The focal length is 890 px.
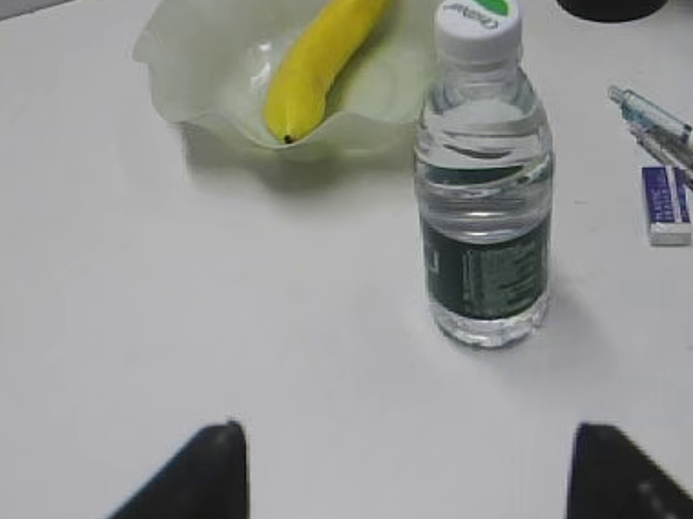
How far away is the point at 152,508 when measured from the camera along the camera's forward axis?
0.094 meters

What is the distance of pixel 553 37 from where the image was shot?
587 mm

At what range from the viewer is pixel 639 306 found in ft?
1.422

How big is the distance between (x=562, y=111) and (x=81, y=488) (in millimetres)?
339

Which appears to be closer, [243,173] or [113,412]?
[113,412]

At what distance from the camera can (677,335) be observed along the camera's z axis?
16.51 inches

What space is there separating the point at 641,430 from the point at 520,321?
0.233 ft

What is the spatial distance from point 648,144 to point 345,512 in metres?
0.274

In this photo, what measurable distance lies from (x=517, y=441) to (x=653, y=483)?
0.998 feet

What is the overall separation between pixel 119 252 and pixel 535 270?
0.235 metres

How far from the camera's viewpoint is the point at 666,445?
38.3 cm

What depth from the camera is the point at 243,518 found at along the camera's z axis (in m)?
0.117

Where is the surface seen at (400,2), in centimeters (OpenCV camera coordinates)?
(3.5, -16.8, 58.4)

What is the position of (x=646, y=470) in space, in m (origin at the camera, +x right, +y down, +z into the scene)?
(0.034, 0.024, 0.101)

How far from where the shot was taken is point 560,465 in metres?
0.384

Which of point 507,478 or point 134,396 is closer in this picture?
point 507,478

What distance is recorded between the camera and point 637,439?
0.387 metres

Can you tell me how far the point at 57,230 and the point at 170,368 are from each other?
0.424 feet

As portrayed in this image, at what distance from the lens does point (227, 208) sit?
0.515 metres

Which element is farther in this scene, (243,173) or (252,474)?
(243,173)

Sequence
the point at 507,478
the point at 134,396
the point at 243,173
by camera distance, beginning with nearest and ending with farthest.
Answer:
the point at 507,478 < the point at 134,396 < the point at 243,173

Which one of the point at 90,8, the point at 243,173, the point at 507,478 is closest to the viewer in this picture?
the point at 507,478

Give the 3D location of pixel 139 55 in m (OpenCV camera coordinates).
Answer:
(-0.124, -0.123, 0.544)
